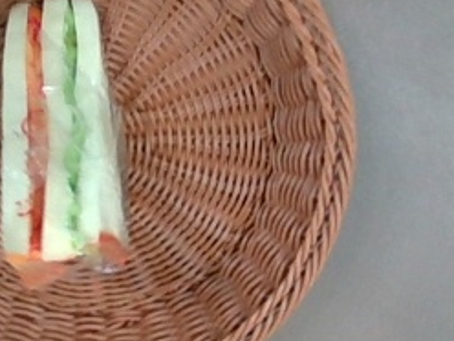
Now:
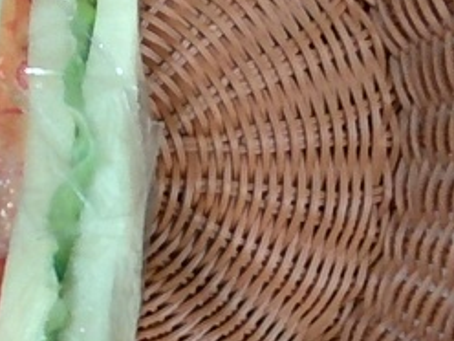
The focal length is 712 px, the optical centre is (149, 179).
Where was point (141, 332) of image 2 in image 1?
[133, 233]
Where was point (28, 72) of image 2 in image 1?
[44, 89]
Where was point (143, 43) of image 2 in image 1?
[108, 61]
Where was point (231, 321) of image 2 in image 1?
[186, 221]
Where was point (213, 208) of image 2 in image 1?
[163, 152]
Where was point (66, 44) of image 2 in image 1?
[62, 71]
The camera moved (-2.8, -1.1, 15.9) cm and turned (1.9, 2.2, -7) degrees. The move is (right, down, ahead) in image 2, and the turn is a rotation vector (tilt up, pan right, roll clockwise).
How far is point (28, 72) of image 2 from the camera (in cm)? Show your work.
Match in image 1: (44, 89)
Lens distortion: small
Corrected for the turn = (44, 89) rotated by (-1.9, -2.2, 7) degrees = (27, 99)
Parallax in y = 99 − 72 = 27 px
Pixels from centre = 99 − 179 = -80 px
Depth = (focal length × move down − pixels from centre × move ahead) ÷ parallax = (712 × (-1.1) − (-80) × 15.9) ÷ 27 = (-783.2 − (-1272)) ÷ 27 = 488.8 ÷ 27 = 18.1 cm
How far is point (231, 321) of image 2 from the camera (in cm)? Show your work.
Match in image 1: (186, 221)
Lens distortion: small
Corrected for the turn = (186, 221) rotated by (-1.9, -2.2, 7) degrees = (152, 247)
Parallax in x = 152 − 231 = -79 px
Pixels from centre = 152 − 149 = 3 px
Depth = (focal length × move right − pixels from centre × move ahead) ÷ parallax = (712 × (-2.8) − 3 × 15.9) ÷ (-79) = (-1993.6 − 47.7) ÷ (-79) = -2041.3 ÷ (-79) = 25.8 cm
